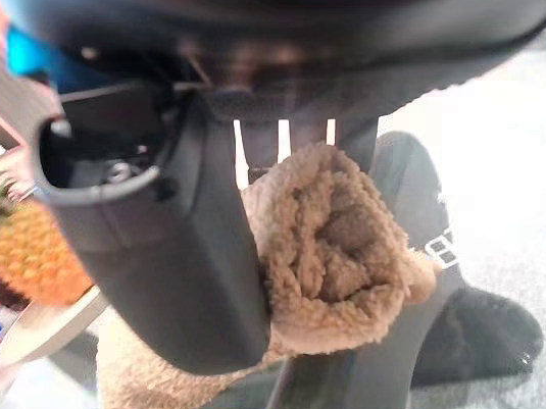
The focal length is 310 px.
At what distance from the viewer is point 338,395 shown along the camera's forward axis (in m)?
0.15

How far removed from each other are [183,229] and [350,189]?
4.5 cm

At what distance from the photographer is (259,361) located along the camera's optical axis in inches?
3.39

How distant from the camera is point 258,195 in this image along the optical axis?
0.273 feet

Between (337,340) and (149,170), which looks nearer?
(149,170)

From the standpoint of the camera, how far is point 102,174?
0.06m

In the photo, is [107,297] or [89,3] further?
[107,297]

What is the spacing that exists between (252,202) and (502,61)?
2.41 inches

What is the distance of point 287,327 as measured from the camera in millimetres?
84

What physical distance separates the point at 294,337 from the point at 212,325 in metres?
0.02

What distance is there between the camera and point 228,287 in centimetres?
7.3

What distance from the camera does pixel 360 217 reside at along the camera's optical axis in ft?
0.27

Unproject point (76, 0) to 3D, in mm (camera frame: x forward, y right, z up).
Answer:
(46, -30, 31)

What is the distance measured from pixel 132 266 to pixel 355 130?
0.247 feet

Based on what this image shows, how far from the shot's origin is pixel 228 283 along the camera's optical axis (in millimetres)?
73

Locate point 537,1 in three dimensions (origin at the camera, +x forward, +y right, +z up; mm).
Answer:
(44, 39, 30)

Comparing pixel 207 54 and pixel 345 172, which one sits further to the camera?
pixel 345 172

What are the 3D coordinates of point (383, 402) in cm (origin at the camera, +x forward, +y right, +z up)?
(15.7, 5.7, -10.2)

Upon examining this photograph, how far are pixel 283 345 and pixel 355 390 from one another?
0.318ft

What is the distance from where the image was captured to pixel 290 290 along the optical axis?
0.08 m

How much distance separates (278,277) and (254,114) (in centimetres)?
4.3
